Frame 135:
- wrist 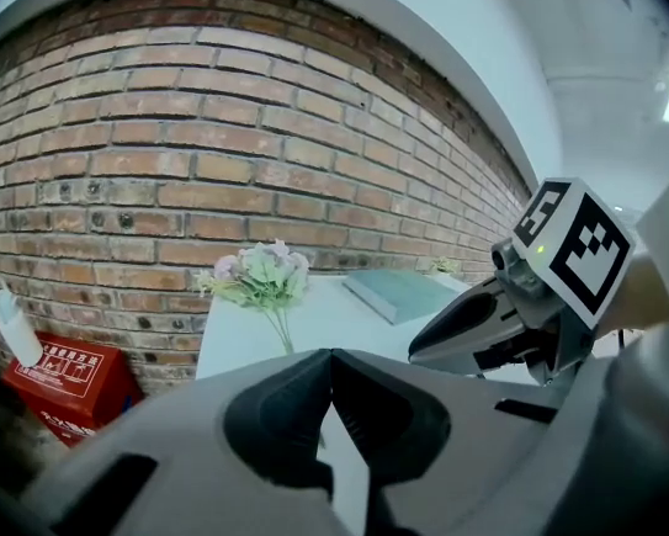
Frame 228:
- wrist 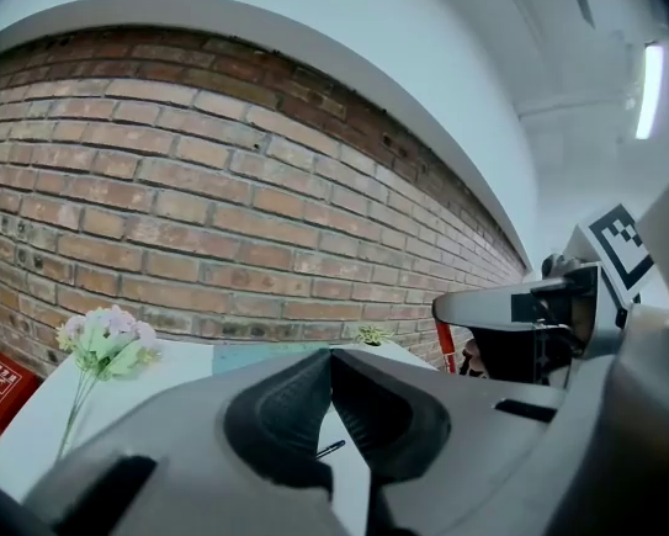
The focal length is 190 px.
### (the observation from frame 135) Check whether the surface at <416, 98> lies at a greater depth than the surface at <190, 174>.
Yep

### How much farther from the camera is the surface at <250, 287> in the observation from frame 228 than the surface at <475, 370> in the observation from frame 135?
26.3 cm

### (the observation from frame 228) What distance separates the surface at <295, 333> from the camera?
44.7 cm

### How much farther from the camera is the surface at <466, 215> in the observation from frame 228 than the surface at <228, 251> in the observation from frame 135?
43.8 cm

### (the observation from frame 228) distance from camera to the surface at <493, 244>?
106.9 cm

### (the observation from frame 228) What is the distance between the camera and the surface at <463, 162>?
53.8 cm

